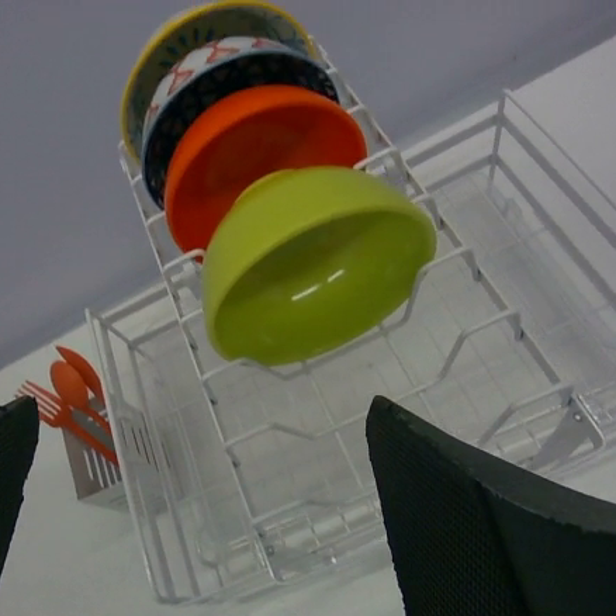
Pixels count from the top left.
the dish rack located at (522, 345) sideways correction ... Right 26.9 centimeters.
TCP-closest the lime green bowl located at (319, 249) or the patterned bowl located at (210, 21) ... The lime green bowl.
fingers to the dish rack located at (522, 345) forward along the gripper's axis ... 23.4 centimeters.
